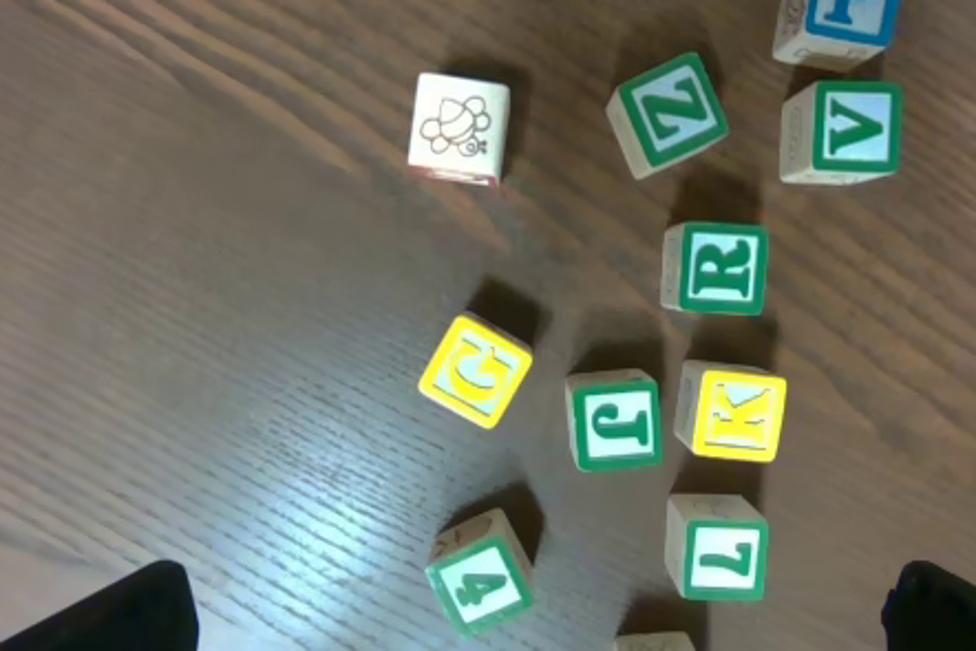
the yellow cube located at (478, 365) measured width (inches):
1.2
depth at the yellow cube located at (478, 365) (inches):
9.7
